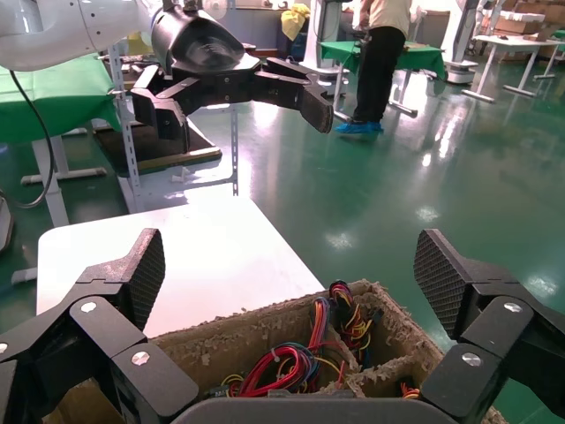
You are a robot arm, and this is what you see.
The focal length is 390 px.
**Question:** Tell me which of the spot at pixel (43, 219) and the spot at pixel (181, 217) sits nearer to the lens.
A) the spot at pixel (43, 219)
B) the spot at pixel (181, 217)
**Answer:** B)

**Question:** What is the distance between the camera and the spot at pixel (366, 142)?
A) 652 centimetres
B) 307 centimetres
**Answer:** B)

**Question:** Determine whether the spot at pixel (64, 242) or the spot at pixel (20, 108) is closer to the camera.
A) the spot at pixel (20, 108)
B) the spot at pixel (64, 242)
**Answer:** B)

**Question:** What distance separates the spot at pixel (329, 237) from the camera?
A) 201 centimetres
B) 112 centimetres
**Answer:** A)

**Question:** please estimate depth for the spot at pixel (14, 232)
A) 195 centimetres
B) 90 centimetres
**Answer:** A)

